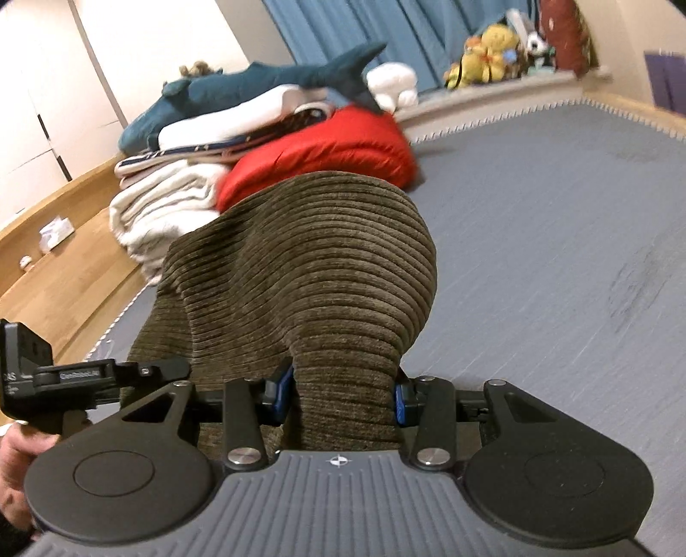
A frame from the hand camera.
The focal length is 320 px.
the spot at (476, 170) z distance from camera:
75.7 centimetres.
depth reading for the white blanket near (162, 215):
100.1 centimetres.
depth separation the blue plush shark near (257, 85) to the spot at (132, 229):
20.6 centimetres.
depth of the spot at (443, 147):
104.1 centimetres.
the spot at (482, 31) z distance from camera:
117.7 centimetres.
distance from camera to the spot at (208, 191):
95.4 centimetres.
